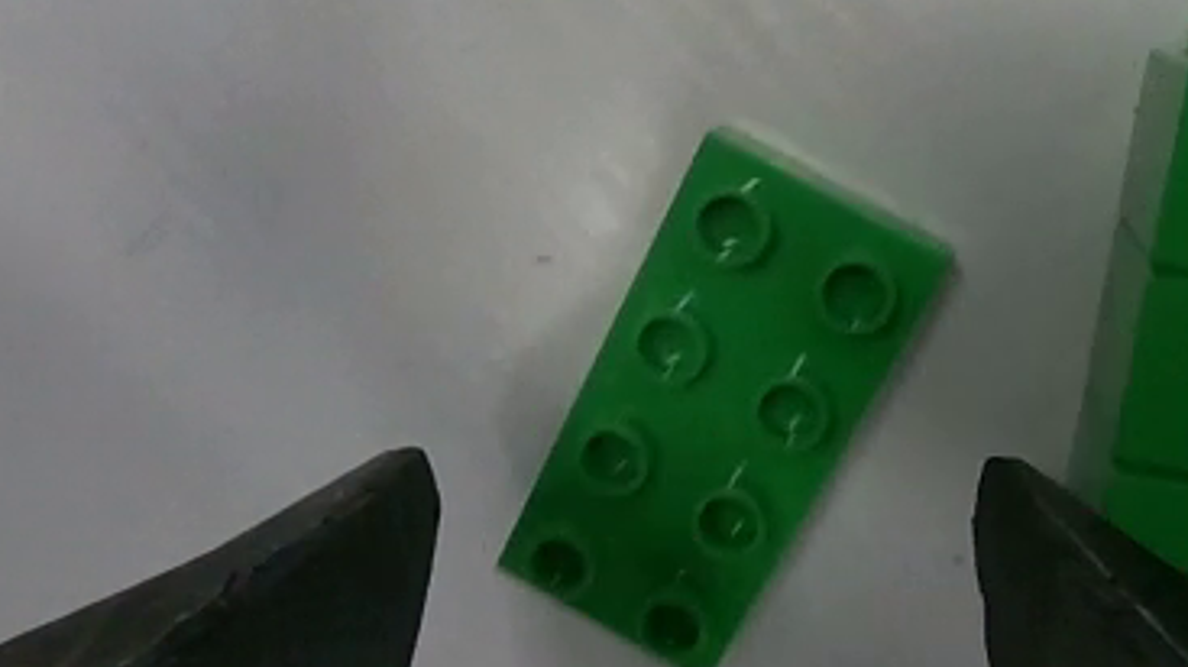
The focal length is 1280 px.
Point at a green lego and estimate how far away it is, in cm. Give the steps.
Position in the image: (778, 293)
Opposite edges: (604, 342), (834, 469)
Span in pixels = sqrt((834 - 604)^2 + (469 - 342)^2) = 263 px
True span: about 3.2 cm
Depth = focal length * true span / span in pixels = 1280 * 3.2 / 263 = 15.6 cm
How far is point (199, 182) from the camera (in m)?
0.166
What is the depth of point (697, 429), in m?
0.154
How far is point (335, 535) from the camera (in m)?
0.116
